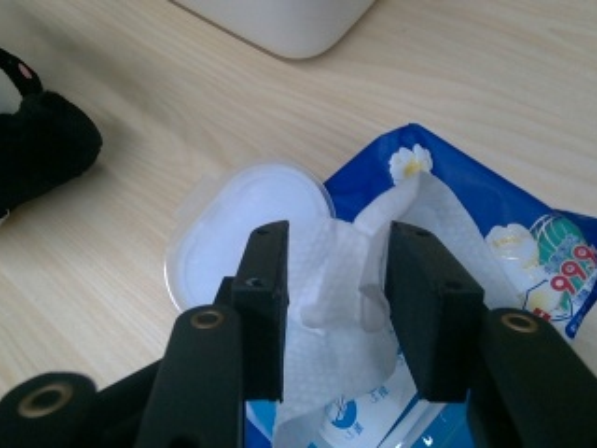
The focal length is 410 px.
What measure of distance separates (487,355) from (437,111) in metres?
0.204

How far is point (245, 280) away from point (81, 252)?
0.714ft

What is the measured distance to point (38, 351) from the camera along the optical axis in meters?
0.236

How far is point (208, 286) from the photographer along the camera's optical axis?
7.30 inches

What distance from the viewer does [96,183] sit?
269 mm

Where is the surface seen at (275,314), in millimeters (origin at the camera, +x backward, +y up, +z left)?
(-75, -17, 4)

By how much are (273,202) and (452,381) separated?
0.128 metres

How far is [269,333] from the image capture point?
0.247 feet

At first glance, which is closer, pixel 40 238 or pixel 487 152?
pixel 487 152

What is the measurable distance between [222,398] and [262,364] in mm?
25

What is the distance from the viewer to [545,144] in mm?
222

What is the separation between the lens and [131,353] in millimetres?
226

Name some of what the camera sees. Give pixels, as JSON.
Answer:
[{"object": "single white wipe", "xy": [342, 280]}]

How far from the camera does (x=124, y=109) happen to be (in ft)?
0.940

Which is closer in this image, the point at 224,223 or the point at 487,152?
the point at 224,223

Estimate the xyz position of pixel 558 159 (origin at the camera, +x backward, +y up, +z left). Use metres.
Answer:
(-0.218, 0.035, -0.141)

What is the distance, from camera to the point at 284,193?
0.624 ft

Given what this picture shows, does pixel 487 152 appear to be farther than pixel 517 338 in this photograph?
Yes
